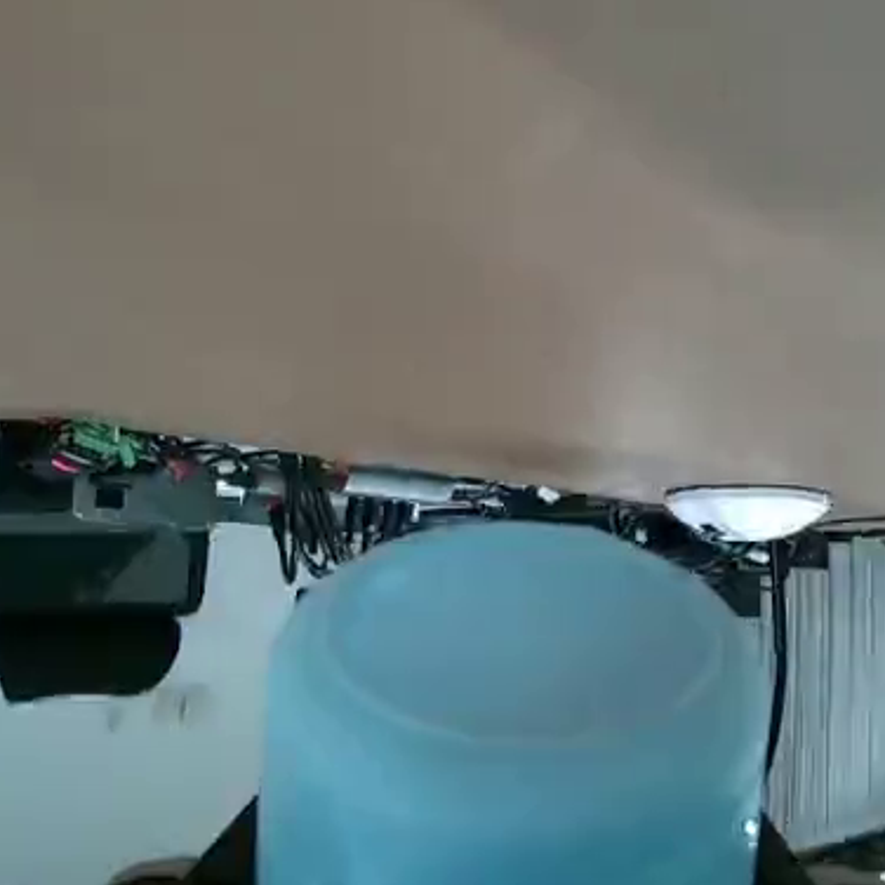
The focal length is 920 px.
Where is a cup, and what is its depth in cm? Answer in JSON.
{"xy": [511, 792], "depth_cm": 9.1}
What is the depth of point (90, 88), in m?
0.166
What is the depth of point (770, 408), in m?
0.430
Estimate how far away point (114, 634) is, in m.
2.158
